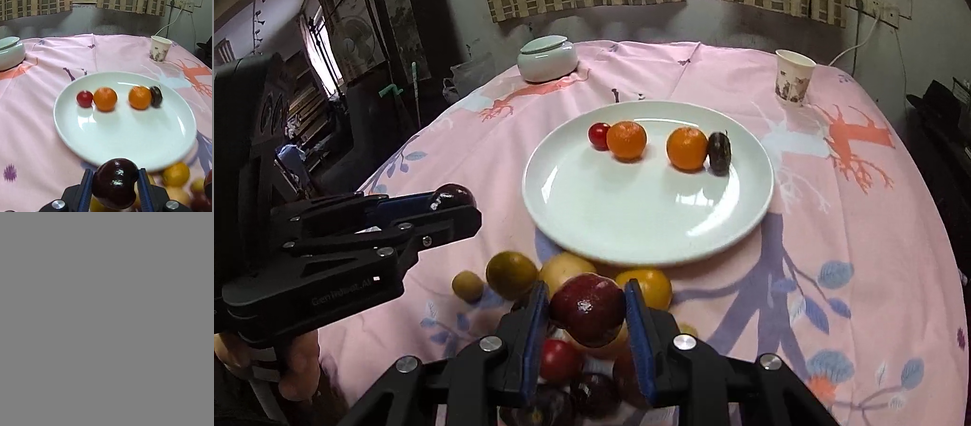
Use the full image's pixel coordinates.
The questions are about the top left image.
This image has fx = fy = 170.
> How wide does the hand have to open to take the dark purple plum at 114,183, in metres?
Approx. 0.027 metres
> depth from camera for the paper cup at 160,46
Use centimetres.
Approx. 47.4 centimetres
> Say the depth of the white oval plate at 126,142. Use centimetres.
Approx. 27.4 centimetres
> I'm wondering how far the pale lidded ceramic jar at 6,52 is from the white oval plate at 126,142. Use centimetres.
Approx. 44.9 centimetres
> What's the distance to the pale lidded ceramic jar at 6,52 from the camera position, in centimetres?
Approx. 39.6 centimetres
